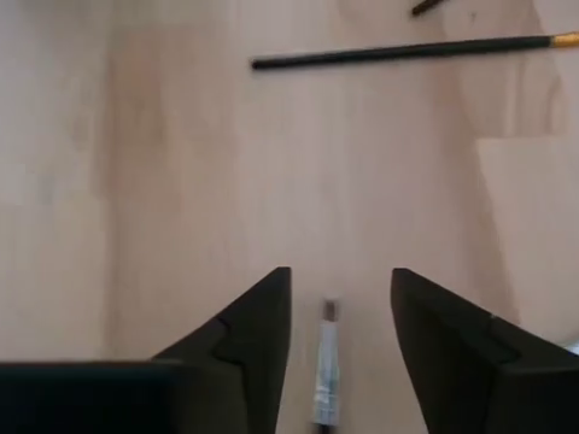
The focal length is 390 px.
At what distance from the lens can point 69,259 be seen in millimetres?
129

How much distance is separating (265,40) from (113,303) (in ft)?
0.376

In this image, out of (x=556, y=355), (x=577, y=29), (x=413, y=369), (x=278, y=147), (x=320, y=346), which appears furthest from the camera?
(x=577, y=29)

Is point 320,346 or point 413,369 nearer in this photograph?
point 413,369

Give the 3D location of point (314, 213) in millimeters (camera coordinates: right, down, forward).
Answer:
(9, -1, 138)

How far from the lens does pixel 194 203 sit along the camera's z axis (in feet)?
0.449

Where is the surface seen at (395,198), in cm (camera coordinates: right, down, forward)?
(3.9, -0.7, 14.1)

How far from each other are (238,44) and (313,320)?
11.1cm

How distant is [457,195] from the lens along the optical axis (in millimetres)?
143

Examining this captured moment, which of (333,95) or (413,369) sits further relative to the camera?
(333,95)

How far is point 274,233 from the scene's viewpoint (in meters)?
0.135

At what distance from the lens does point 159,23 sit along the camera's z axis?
0.159m

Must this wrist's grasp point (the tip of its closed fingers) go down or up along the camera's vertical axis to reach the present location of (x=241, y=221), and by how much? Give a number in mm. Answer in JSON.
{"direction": "up", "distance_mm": 19}

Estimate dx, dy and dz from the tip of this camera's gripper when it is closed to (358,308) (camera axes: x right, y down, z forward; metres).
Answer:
(0.008, 0.010, 0.020)

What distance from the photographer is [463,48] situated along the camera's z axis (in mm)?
163

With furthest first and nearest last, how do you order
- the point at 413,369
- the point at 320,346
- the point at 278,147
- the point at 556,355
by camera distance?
the point at 278,147 > the point at 320,346 > the point at 413,369 > the point at 556,355

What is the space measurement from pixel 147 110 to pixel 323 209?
7.5 centimetres

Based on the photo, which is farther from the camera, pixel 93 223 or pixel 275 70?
pixel 275 70

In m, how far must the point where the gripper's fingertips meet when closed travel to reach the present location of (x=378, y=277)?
0.028

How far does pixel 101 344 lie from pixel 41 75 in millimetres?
102

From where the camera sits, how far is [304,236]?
0.135m

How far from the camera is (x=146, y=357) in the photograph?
121mm

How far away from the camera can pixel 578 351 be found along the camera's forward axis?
127 millimetres

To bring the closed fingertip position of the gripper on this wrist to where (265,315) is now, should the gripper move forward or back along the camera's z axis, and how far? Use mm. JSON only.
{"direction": "back", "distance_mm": 32}

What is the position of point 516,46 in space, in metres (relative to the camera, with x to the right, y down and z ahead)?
(0.100, -0.075, 0.166)

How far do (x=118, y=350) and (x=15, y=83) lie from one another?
4.15 inches

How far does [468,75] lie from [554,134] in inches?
1.67
